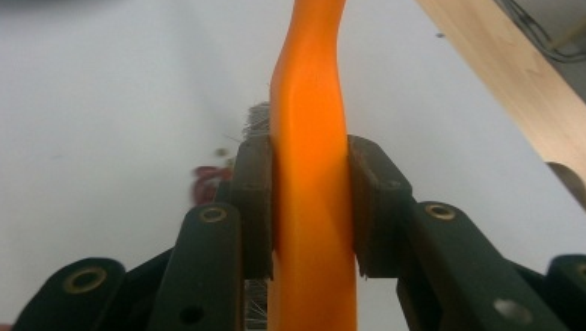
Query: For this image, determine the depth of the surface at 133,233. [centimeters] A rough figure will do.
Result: 18 centimeters.
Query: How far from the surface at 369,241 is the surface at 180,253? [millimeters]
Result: 44 millimeters.
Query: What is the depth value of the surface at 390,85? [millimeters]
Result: 240 millimeters.
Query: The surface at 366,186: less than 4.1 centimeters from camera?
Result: No.
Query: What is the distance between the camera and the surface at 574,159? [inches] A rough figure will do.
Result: 11 inches.
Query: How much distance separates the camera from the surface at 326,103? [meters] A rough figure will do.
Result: 0.09 meters.
